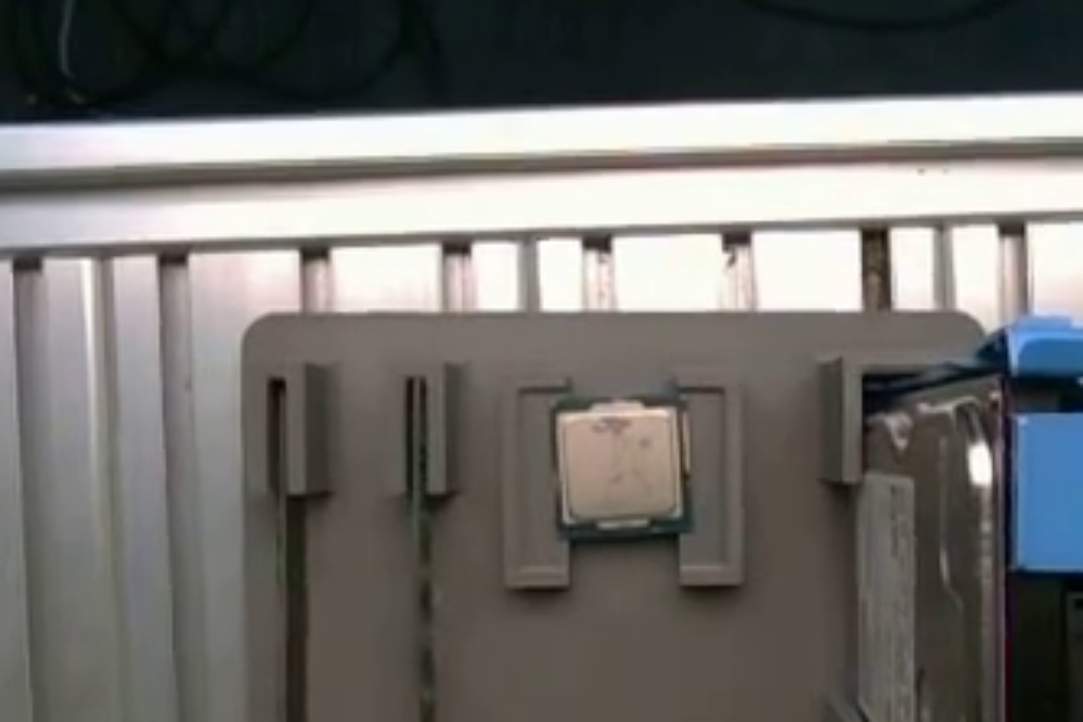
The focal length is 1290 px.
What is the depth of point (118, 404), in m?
0.36
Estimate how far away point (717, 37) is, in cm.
119.2
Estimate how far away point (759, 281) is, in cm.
36.9
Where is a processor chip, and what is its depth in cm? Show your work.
Position in the image: (626, 443)
Opposite edges: (621, 401), (621, 534)
Apparent span = 534 − 401 = 133 px
True span ≈ 3.6 cm
Distance = focal length × true span / apparent span = 1290 × 3.6 / 133 = 34.9 cm
